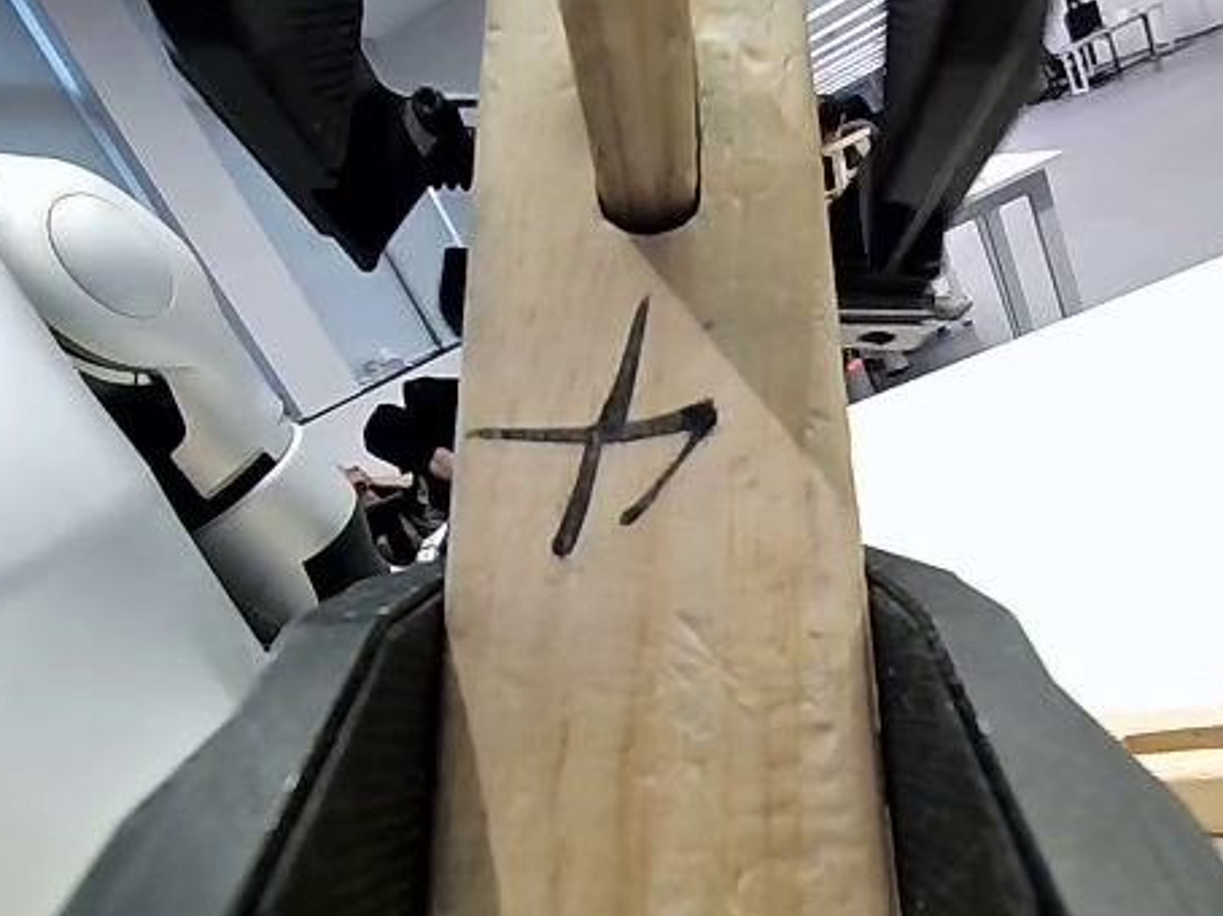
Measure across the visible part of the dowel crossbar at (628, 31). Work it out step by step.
Actual size ≈ 1.1 cm
Edges: (566, 44), (690, 19)
Size in the image = sqrt((690 - 566)^2 + (44 - 19)^2) = 126 px
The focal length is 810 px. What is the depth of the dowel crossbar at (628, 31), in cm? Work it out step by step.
Depth = focal length * actual size / size in the image = 810 * 1.1 / 126 = 7.1 cm
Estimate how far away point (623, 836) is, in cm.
7.5
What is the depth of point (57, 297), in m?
0.273
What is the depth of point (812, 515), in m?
0.082
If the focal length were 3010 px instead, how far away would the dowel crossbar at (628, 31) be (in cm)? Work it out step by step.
Depth = focal length * actual size / size in the image = 3010 * 1.1 / 126 = 26.3 cm
